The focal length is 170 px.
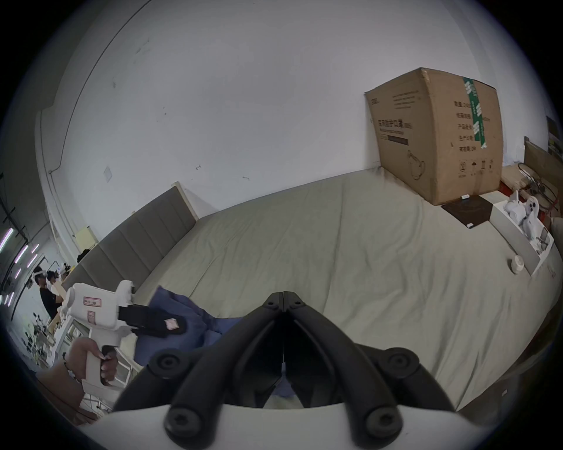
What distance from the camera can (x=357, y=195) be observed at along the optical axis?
2.313 ft

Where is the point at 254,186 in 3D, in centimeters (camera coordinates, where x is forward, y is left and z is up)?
(116.6, 19.7, 27.8)

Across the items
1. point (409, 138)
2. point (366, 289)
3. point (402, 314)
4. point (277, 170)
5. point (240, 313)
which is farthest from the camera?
point (277, 170)

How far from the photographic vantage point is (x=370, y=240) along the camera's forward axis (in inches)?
17.75

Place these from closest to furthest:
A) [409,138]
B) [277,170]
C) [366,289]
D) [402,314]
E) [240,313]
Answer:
1. [402,314]
2. [366,289]
3. [240,313]
4. [409,138]
5. [277,170]

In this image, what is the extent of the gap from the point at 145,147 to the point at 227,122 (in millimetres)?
860

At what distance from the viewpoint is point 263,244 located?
63.9 cm

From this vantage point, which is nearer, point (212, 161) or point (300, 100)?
point (300, 100)

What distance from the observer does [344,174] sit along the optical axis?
3.288 feet

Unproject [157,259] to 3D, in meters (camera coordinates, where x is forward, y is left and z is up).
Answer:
(0.874, 0.807, -0.220)

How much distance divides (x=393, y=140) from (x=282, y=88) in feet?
2.300

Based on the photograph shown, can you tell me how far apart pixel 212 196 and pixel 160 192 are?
1.972ft

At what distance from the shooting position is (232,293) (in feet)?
1.511

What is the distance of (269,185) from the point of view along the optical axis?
114.9cm

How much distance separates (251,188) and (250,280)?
0.823m

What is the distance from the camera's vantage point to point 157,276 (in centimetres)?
73.2

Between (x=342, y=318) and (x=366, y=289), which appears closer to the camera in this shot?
(x=342, y=318)

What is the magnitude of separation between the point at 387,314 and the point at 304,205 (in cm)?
61.9

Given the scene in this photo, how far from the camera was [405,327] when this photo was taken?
0.217 meters

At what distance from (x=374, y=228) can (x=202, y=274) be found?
657 mm

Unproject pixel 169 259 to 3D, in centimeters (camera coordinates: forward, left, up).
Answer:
(86.4, 69.3, -20.9)

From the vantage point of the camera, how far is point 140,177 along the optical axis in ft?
4.018

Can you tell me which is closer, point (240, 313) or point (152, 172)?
point (240, 313)
